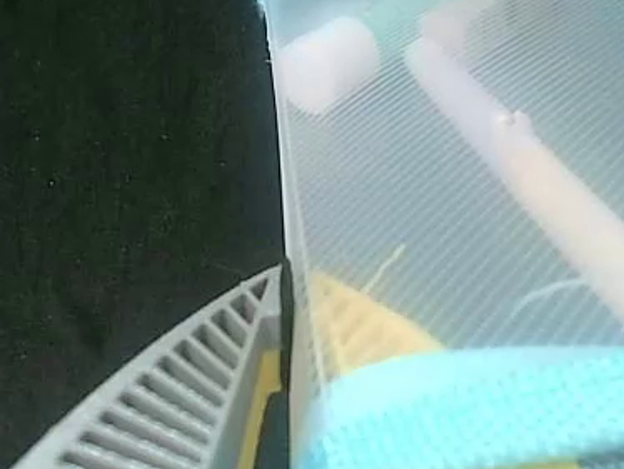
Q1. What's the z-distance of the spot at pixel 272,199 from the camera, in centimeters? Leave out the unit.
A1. 28.0

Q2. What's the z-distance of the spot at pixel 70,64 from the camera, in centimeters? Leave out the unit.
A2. 28.4

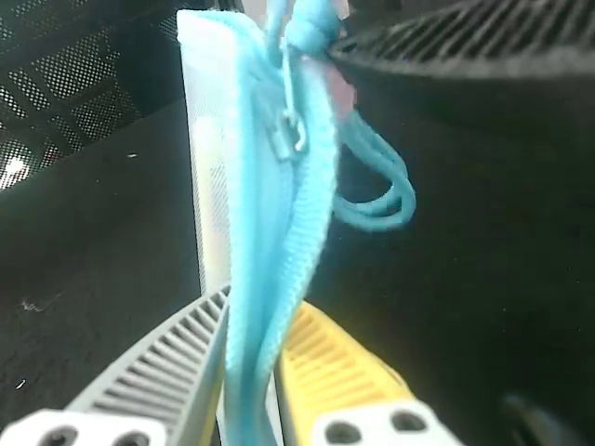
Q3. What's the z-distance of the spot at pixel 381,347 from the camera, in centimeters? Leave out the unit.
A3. 26.2

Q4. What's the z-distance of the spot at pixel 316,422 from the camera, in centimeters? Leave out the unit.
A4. 7.5

